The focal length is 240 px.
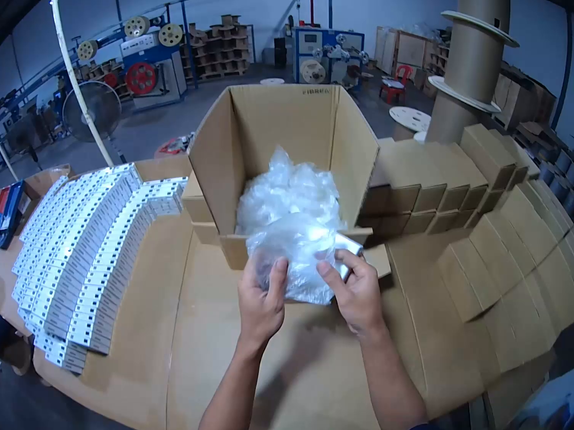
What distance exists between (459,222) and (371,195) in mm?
407

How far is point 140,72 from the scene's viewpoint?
11.154 feet

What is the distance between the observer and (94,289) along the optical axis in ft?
1.49

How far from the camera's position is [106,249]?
54.1 centimetres

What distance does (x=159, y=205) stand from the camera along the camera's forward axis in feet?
2.36

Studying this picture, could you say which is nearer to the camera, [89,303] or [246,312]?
[246,312]

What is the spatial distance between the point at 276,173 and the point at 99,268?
0.58 metres

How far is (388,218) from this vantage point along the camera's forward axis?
625 millimetres

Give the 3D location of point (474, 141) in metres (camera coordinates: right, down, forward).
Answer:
(0.640, -0.243, 0.581)

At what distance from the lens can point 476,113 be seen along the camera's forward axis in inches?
26.52

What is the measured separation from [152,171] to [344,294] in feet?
2.49

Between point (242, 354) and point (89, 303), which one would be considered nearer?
point (242, 354)

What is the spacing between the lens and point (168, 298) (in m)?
0.55

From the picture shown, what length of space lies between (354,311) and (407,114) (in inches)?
55.68

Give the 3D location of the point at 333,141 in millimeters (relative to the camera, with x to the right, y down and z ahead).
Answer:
(139, -215, 661)

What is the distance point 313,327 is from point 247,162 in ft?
1.68

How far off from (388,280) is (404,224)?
17.9cm

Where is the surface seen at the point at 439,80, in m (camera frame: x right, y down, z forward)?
(0.685, -0.585, 0.752)

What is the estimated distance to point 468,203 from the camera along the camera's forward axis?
0.59m

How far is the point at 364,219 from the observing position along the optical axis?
61.7 centimetres
